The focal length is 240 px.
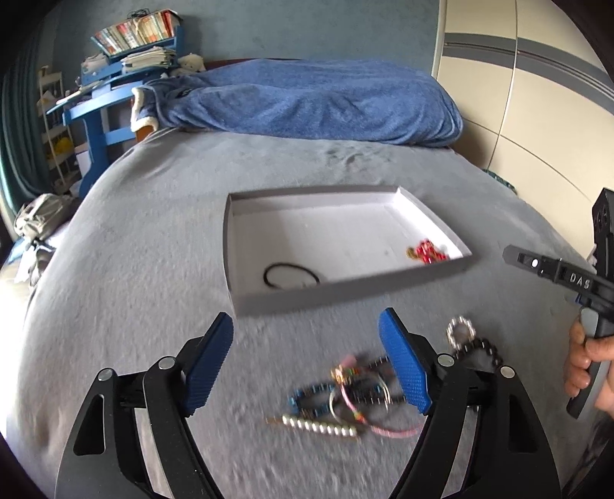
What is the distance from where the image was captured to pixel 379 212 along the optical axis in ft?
1.217

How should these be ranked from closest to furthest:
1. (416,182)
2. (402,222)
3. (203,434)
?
(203,434) → (402,222) → (416,182)

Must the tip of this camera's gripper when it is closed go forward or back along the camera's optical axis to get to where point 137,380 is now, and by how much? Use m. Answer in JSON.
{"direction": "back", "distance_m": 0.069}

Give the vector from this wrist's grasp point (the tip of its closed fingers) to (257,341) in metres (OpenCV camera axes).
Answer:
(-0.043, 0.041, 0.062)

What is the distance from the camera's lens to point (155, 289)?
21.7cm

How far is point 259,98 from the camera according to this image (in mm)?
736

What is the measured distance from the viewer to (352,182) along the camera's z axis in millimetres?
456

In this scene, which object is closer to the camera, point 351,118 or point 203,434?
point 203,434

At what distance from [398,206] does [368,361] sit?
0.952ft

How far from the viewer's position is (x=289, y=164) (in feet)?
1.634

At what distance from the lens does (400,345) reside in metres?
0.085

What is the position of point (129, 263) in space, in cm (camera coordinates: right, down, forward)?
(-22.4, 1.3, 23.7)

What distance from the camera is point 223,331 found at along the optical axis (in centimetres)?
9.9

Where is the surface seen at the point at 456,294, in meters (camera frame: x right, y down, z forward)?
(0.184, 0.051, 0.247)

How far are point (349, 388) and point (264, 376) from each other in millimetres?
68

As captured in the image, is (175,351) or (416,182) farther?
(416,182)

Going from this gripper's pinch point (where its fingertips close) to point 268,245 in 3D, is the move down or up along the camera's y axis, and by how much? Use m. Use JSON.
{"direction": "up", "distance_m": 0.045}

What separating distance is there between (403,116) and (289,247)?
81.1 cm

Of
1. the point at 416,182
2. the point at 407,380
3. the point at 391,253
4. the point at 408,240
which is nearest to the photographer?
the point at 407,380

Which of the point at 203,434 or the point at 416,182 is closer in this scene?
the point at 203,434

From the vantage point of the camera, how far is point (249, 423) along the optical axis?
0.136m

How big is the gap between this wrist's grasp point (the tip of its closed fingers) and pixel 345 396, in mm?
82

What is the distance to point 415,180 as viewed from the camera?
0.516m

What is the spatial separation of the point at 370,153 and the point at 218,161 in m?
0.434

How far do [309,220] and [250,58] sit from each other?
59.13 inches

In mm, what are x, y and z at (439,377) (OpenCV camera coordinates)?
(45, 42, 63)

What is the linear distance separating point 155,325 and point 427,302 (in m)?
0.285
